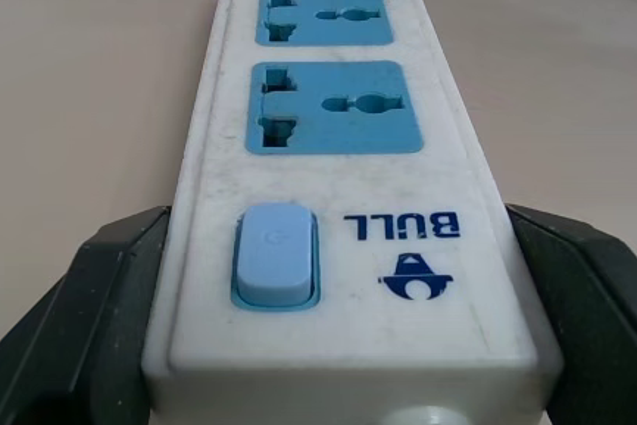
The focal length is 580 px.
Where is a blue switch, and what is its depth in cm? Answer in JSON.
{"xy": [275, 249], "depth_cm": 8.5}
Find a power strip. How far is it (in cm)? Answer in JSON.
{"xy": [347, 315], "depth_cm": 8.0}
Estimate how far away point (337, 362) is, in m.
0.075
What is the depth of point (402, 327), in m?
0.078
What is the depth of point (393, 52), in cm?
13.5
